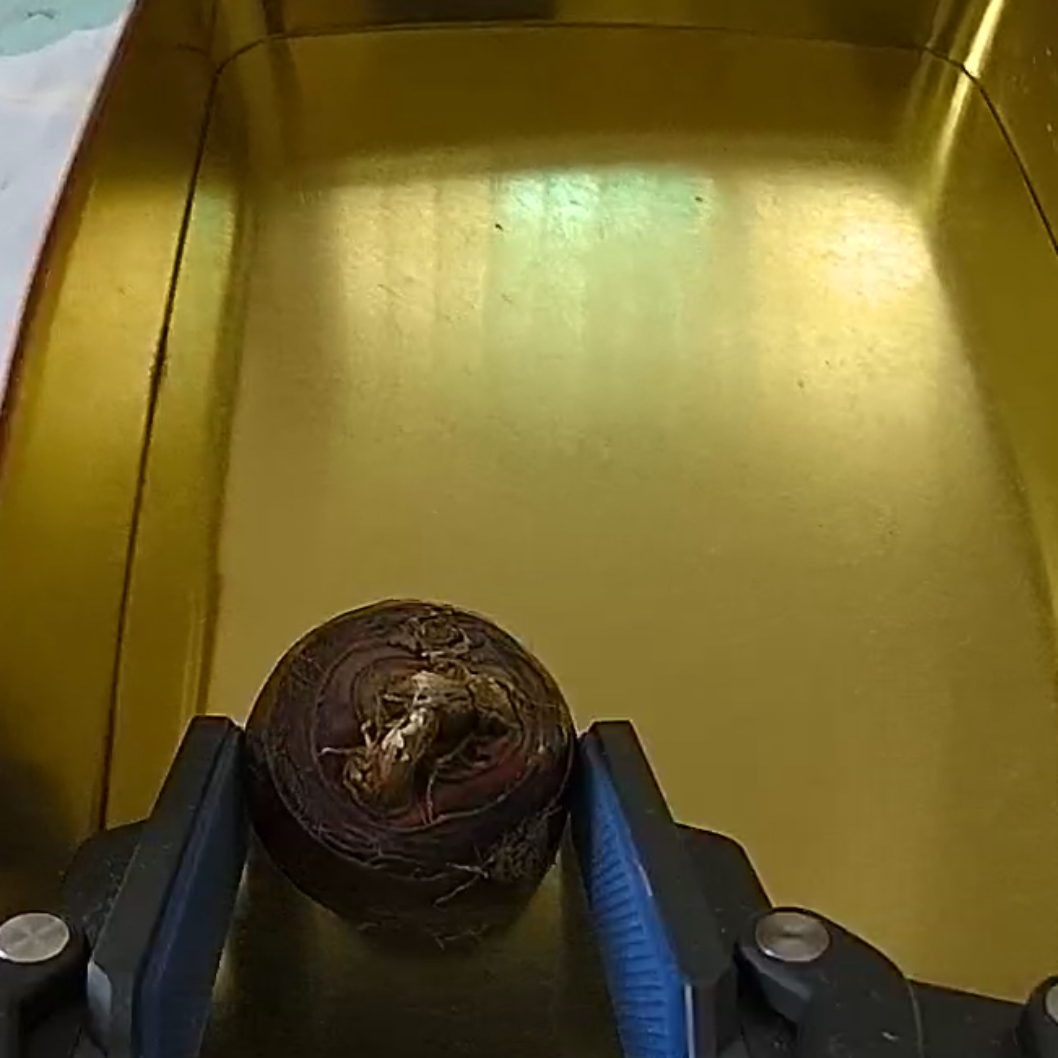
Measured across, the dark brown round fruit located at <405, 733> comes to 37mm.
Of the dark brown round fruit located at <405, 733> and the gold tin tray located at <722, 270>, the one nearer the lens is the dark brown round fruit.
